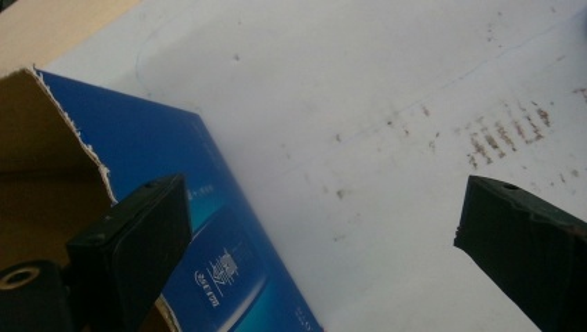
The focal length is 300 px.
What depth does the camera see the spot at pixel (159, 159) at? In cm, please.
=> 17.9
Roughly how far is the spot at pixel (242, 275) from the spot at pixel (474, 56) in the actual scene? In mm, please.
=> 255
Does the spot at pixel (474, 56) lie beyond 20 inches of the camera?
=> No
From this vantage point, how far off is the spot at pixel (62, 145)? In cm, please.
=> 20.1
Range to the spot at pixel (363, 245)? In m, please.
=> 0.277
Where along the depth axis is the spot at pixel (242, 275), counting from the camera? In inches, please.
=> 7.8
